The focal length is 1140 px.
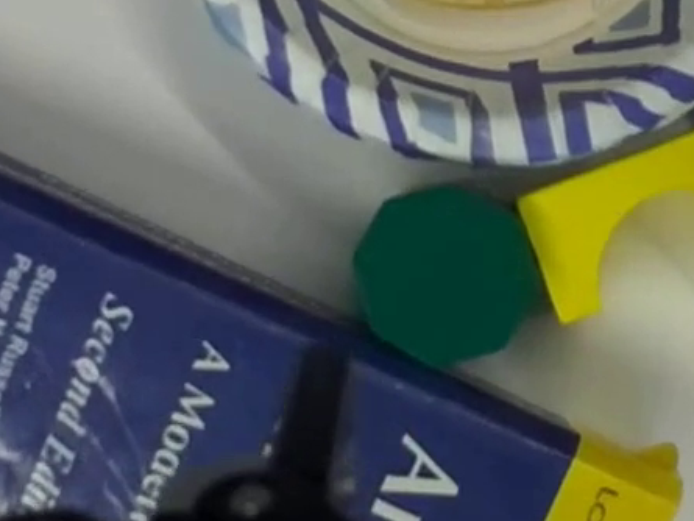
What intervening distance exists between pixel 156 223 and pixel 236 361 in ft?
0.205

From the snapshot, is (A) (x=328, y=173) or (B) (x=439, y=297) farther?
(A) (x=328, y=173)

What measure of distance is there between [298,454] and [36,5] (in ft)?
0.659

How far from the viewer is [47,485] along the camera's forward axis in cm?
25.1

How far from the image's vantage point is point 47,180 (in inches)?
11.37

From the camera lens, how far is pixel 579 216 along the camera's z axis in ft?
0.825

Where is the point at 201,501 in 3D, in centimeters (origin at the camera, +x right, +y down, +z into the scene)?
(-1.4, 2.4, 11.7)

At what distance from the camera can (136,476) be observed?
0.817 ft

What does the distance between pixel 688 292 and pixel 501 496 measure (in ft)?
0.248

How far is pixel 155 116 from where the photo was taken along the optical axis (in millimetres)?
293

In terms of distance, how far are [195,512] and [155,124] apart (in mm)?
190

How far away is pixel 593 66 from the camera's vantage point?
25.8 cm

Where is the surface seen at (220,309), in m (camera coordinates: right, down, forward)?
(-0.026, 0.010, 0.245)

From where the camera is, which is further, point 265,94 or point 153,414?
point 265,94

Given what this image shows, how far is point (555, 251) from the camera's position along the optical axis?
0.833 feet

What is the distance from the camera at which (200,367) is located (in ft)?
0.807

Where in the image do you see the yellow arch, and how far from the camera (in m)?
(660, 173), 0.248 m

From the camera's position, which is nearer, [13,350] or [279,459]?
[279,459]
